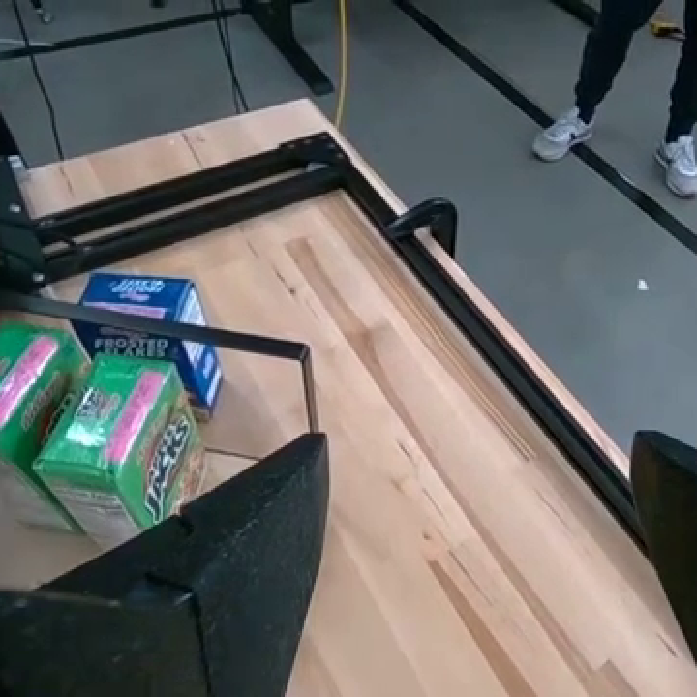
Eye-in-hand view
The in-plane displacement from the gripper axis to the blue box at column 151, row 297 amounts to 20 centimetres to the left and 6 centimetres down.
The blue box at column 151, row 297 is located 37 centimetres from the end effector's fingertips.
